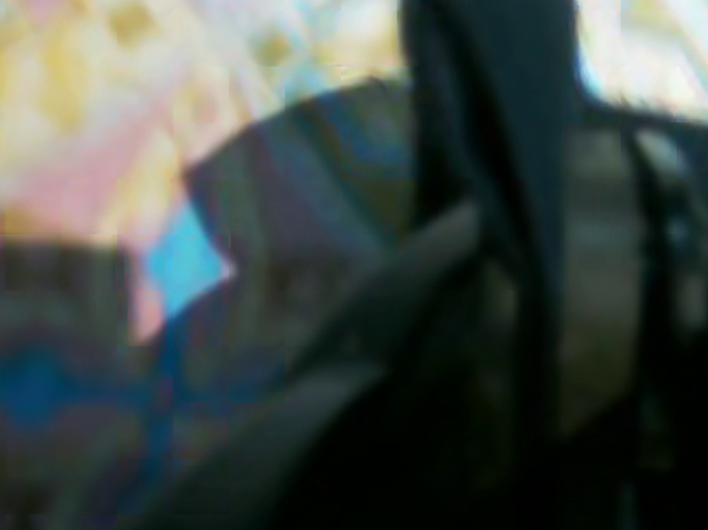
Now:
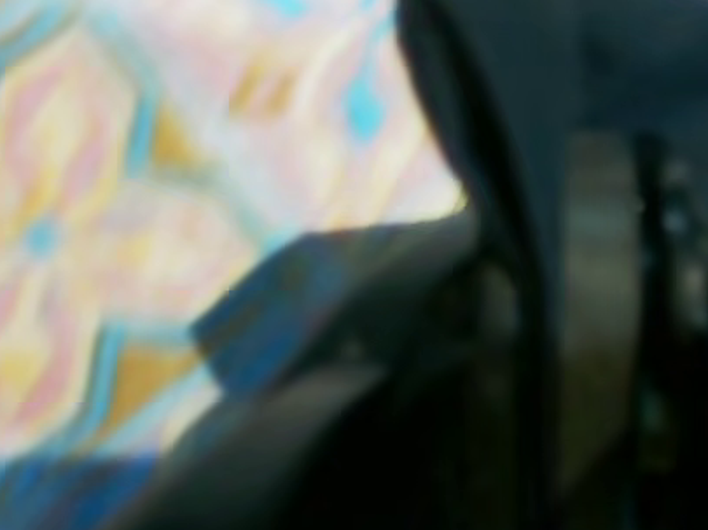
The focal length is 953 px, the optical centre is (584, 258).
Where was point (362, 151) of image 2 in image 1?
out of view
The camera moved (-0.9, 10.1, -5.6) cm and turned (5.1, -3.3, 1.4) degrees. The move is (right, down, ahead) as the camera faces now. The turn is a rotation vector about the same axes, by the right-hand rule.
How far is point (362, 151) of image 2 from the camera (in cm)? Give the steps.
In image 1: out of view, so can't triangulate
Estimated depth ≈ 22.3 cm
